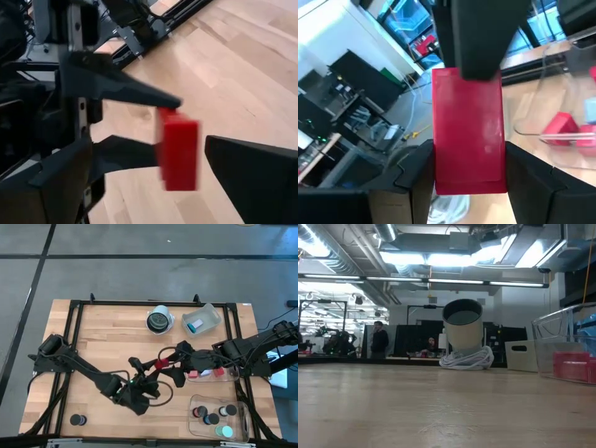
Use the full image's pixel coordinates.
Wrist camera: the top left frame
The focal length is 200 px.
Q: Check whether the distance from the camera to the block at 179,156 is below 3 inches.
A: no
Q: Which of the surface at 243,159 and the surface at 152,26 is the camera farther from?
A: the surface at 152,26
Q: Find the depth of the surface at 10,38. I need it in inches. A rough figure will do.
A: roughly 7 inches
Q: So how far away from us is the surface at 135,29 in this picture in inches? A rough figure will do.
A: roughly 22 inches
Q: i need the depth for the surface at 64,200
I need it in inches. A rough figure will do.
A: roughly 3 inches
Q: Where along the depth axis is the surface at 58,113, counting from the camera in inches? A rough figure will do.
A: roughly 6 inches
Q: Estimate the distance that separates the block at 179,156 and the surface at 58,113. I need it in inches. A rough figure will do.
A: roughly 4 inches
